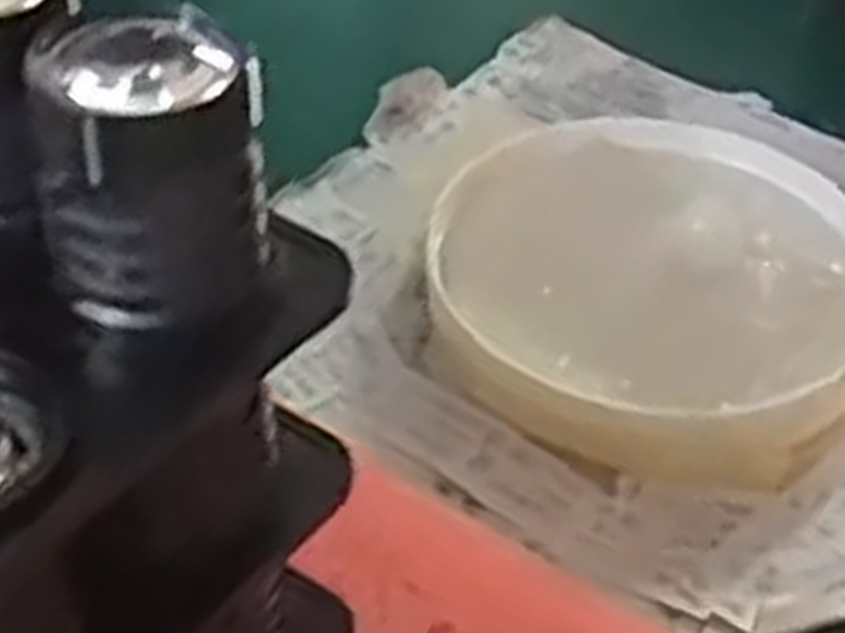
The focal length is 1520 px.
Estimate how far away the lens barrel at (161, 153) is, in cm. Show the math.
Edges: (145, 15), (145, 333)
Actual span ≈ 3.5 cm
Span in pixels = 333 − 15 = 318 px
Depth = focal length × actual span ÷ span in pixels = 1520 × 3.5 ÷ 318 = 16.7 cm
